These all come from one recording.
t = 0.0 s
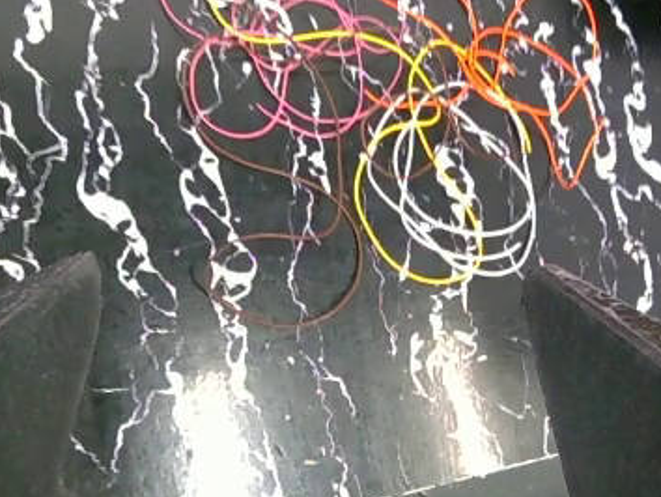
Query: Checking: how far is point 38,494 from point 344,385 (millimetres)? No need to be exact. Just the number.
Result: 305
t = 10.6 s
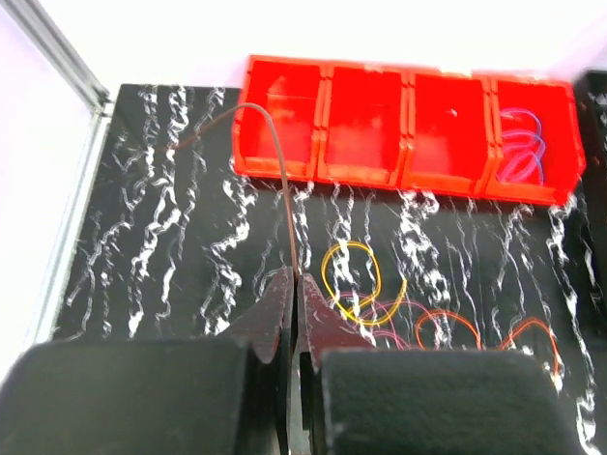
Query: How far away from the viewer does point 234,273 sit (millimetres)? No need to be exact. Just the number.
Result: 538
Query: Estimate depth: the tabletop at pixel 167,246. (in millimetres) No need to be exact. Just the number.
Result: 552
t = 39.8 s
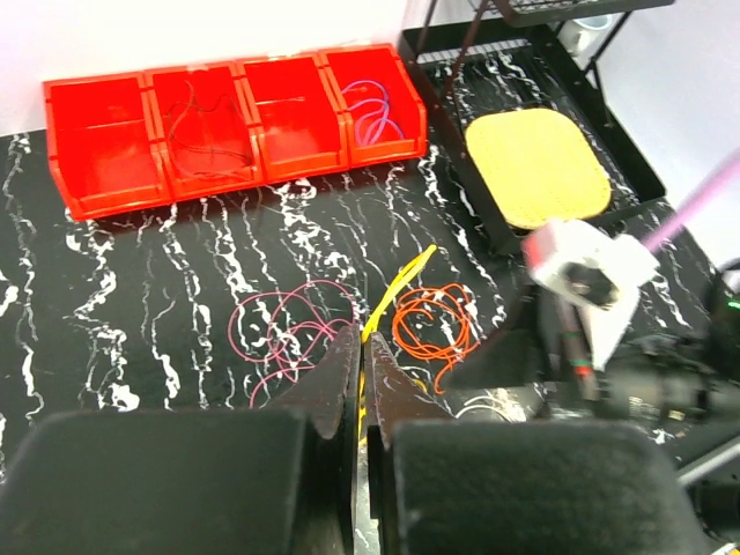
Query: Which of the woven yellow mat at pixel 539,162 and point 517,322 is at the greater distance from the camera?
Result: woven yellow mat at pixel 539,162
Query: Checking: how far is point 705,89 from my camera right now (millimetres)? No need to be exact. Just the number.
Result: 697
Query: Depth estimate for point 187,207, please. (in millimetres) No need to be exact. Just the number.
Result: 613
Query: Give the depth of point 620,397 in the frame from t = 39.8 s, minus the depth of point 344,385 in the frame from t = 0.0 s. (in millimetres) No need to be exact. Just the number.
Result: -162
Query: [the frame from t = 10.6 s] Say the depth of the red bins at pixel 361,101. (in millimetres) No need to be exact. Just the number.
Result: 618
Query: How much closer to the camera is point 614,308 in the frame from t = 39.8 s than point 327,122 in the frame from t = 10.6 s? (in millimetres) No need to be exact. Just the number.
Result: 303
